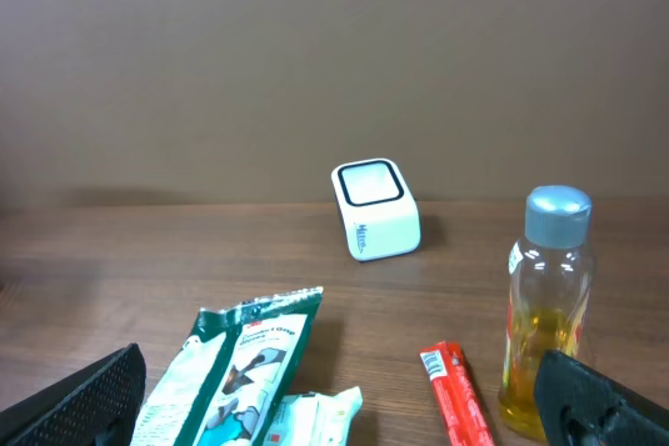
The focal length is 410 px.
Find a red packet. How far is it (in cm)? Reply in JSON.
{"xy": [442, 356], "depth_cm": 32.2}
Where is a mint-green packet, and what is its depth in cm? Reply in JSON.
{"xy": [211, 404], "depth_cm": 29.2}
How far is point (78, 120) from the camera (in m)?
0.73
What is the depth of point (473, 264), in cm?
45.4
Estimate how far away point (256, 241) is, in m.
0.58
